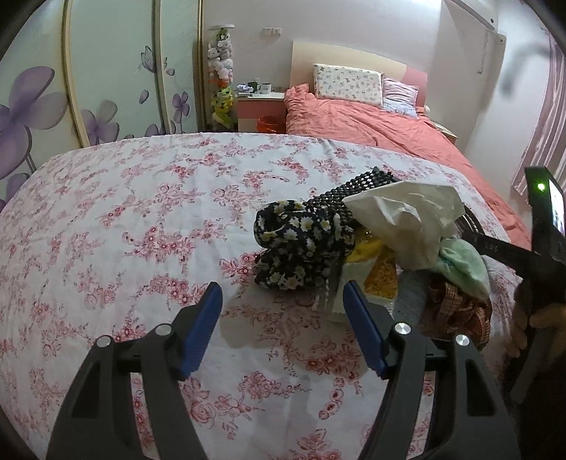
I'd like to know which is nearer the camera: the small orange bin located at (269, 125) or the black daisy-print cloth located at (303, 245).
The black daisy-print cloth
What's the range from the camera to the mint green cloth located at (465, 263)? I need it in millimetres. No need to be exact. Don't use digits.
One hundred twenty-three millimetres
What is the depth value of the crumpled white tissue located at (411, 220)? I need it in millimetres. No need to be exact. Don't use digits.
One hundred twenty-nine millimetres
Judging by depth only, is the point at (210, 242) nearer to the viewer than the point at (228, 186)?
Yes
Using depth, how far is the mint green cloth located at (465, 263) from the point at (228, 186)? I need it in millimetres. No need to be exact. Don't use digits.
Two hundred sixty millimetres
